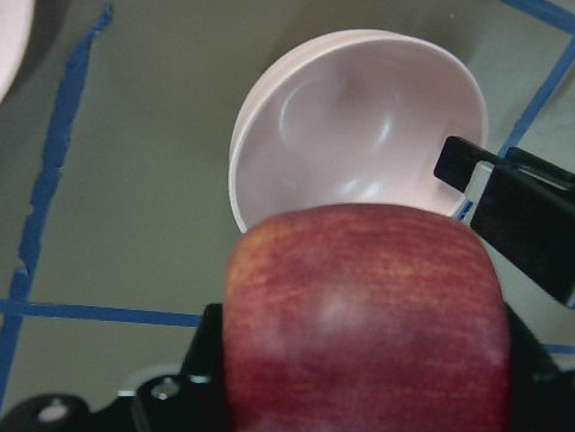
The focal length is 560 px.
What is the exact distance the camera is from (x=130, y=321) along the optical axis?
0.331 metres

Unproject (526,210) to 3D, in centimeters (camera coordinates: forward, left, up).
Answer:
(19.2, -8.4, 0.2)

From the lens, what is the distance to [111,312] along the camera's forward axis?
323 mm

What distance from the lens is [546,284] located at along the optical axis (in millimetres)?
180

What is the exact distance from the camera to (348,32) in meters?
0.253

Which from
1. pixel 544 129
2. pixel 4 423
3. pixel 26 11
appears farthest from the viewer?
pixel 544 129

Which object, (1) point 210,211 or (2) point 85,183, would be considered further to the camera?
(1) point 210,211

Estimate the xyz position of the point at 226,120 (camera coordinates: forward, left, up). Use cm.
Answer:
(27.1, 2.9, 4.6)

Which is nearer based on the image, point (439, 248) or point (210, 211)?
point (439, 248)

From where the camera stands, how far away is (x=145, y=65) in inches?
9.66

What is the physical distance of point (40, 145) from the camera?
255mm

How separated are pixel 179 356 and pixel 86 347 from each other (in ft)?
0.184

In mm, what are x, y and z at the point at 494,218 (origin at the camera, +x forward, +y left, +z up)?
(208, -78, -1)

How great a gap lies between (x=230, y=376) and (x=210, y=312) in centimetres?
2.3

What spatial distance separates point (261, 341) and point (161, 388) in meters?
0.023

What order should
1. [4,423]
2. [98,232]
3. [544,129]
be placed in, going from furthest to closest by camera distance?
[544,129] → [98,232] → [4,423]

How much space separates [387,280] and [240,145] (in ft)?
0.403

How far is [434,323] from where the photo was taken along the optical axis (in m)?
0.119

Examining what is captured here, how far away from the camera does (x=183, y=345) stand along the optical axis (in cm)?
35.4

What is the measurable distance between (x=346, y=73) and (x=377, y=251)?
0.167m

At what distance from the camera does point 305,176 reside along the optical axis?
0.303m

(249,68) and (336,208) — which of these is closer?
(336,208)

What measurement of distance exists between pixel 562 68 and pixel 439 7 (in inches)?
3.68
